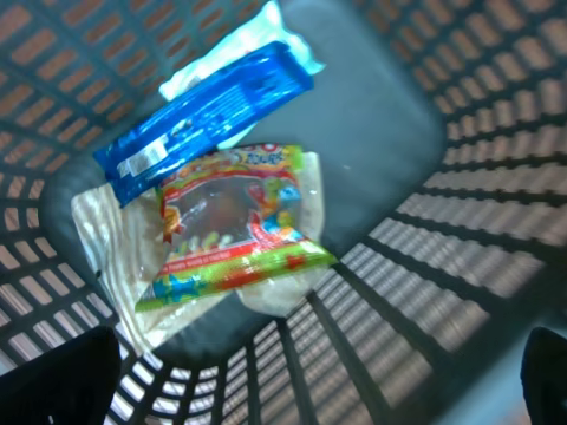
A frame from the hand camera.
1. Are the camera and pixel (x=346, y=95) separated by more than 20 centimetres? Return JSON.
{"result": true}
2. Estimate the extra distance from the camera to pixel (x=347, y=210) compared with pixel (x=477, y=97). (Unit: cm) Return JSON.
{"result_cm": 6.9}
3. Camera-to-pixel (x=494, y=404) range (cm)? Return JSON.
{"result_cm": 13.8}
